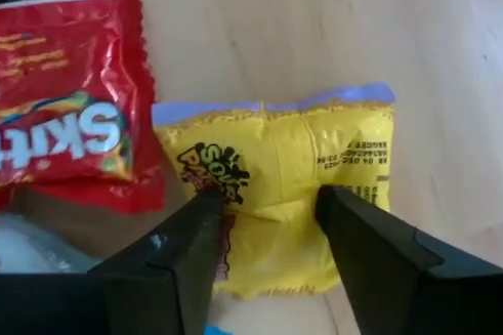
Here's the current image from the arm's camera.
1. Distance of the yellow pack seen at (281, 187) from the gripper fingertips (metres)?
0.017 meters.
